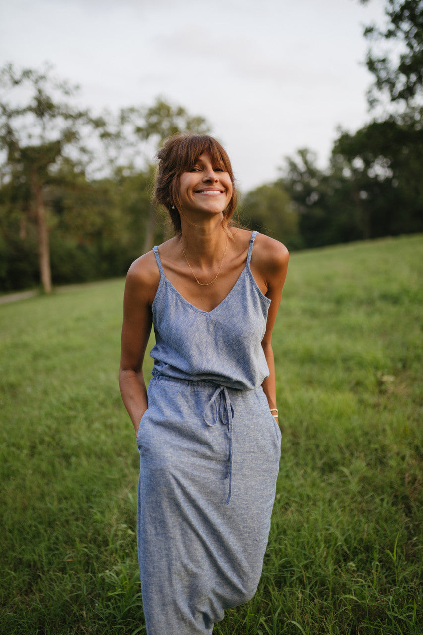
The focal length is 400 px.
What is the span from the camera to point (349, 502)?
2576 mm

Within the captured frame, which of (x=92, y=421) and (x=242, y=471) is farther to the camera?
(x=92, y=421)

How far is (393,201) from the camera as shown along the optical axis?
139 ft

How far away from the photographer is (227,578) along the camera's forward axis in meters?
1.52

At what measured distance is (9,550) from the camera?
2432mm

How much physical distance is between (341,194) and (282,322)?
4408 cm

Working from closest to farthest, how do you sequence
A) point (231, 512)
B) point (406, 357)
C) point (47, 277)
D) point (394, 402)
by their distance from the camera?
1. point (231, 512)
2. point (394, 402)
3. point (406, 357)
4. point (47, 277)

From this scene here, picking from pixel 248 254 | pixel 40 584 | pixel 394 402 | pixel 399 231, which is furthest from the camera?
pixel 399 231

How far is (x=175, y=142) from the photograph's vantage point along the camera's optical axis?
1.74 m

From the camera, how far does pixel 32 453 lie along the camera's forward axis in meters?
3.57

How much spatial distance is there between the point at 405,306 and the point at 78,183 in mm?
20557

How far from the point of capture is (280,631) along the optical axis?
6.07 ft

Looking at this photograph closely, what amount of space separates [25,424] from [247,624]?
2.93 meters

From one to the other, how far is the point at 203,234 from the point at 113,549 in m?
1.95

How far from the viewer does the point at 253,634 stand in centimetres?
185

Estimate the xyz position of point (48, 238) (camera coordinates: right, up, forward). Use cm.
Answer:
(-1458, 702, 3541)

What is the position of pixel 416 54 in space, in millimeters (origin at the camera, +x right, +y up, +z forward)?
(4112, 5281, 7953)

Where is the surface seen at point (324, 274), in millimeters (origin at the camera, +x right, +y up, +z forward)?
(3059, 1166, 10766)

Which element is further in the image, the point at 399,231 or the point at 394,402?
the point at 399,231

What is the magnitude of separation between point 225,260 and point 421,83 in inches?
413

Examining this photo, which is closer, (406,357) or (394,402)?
(394,402)

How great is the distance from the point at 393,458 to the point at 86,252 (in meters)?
39.4

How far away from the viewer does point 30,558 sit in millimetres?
2367
